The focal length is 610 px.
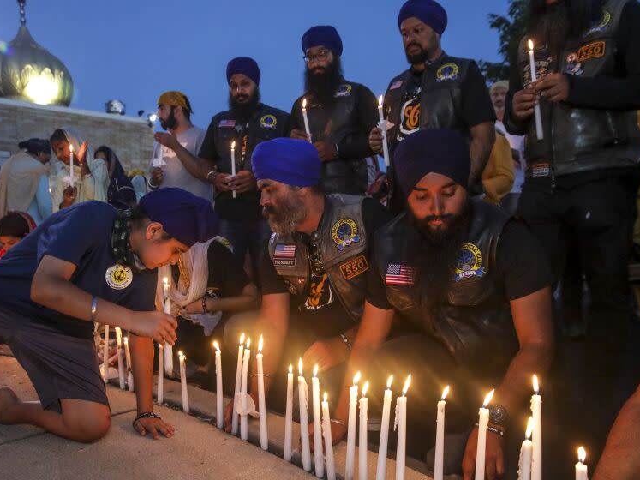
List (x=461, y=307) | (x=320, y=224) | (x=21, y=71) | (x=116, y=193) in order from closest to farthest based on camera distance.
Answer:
(x=461, y=307), (x=320, y=224), (x=116, y=193), (x=21, y=71)

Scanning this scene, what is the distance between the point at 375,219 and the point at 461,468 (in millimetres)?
1418

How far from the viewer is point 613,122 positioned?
3.30 metres

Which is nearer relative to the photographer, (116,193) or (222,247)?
(222,247)

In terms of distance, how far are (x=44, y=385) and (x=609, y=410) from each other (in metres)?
2.96

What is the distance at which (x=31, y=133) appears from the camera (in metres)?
18.9

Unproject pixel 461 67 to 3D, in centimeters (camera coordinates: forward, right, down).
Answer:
(382, 88, -108)

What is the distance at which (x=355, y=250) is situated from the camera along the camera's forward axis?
3.39 meters

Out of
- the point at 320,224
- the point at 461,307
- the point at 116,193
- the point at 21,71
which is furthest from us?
the point at 21,71

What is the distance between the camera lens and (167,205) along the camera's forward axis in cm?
305

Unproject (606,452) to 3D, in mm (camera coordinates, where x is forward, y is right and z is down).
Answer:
(2004, 938, 695)

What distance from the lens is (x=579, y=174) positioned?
10.9ft

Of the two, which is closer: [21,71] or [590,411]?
[590,411]

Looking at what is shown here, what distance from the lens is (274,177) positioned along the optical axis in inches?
140

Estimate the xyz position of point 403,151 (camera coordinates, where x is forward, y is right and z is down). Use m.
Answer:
(2.92, 0.40, -0.42)

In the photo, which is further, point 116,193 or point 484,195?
point 116,193

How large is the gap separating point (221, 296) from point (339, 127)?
1.50 meters

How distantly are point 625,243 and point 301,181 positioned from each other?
70.3 inches

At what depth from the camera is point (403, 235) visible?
119 inches

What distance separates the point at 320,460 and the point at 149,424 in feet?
3.39

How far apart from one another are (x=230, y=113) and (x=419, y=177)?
9.22ft

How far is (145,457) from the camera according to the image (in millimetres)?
2781

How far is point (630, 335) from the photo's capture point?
339 centimetres
